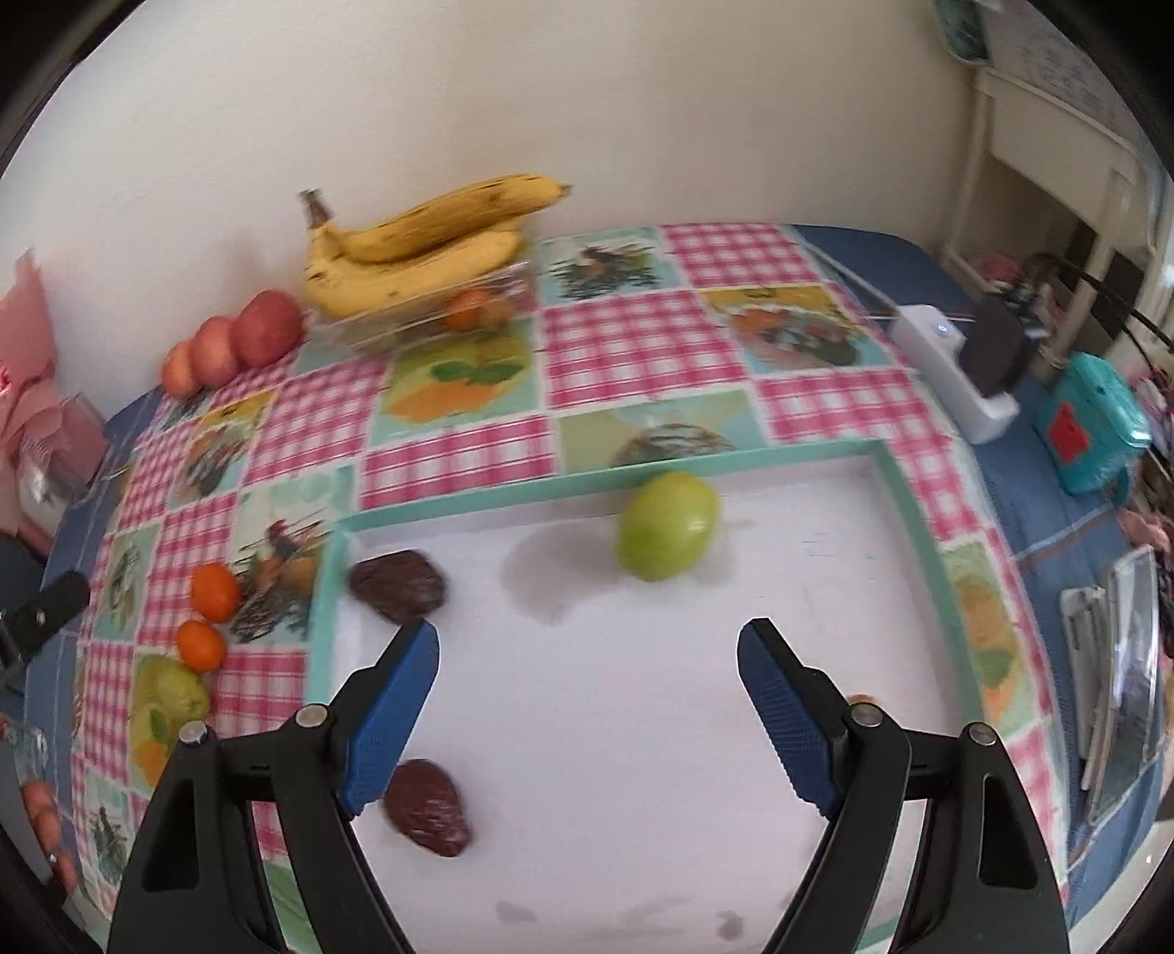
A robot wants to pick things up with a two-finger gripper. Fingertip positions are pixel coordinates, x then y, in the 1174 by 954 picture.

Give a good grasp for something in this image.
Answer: [[597, 535], [735, 548]]

